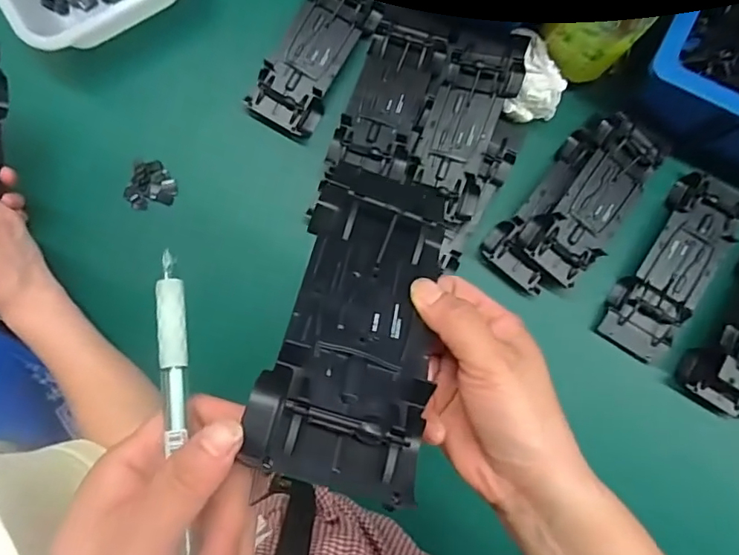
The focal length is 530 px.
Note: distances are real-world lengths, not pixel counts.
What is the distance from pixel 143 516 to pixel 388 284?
14.8 cm

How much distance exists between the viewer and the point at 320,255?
0.888ft

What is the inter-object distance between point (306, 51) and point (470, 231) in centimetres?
25.1

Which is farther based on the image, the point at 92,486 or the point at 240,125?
the point at 240,125

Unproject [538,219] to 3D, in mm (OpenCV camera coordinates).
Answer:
(169, -57, 531)

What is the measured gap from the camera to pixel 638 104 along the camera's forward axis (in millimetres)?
541

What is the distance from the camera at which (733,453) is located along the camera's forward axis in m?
0.825

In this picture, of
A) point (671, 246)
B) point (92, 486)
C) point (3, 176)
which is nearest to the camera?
point (92, 486)

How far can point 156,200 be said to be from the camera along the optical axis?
0.554 m

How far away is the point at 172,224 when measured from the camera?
55.5 cm

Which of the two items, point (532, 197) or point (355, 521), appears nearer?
point (355, 521)

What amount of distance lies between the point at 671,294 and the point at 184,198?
0.512m

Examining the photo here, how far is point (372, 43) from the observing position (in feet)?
1.845

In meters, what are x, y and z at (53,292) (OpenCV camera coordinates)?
(-0.288, 0.014, 0.484)

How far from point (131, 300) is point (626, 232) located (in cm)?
52.2

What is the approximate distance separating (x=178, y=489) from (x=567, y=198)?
44.6 cm

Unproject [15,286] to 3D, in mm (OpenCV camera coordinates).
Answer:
(-312, 8, 469)

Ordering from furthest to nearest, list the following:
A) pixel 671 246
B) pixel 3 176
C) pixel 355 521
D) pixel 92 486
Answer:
1. pixel 671 246
2. pixel 3 176
3. pixel 355 521
4. pixel 92 486

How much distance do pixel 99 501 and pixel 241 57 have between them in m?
0.472

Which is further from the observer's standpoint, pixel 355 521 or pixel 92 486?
pixel 355 521

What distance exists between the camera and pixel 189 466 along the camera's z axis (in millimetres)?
200

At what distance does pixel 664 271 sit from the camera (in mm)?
541

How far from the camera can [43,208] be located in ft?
1.765
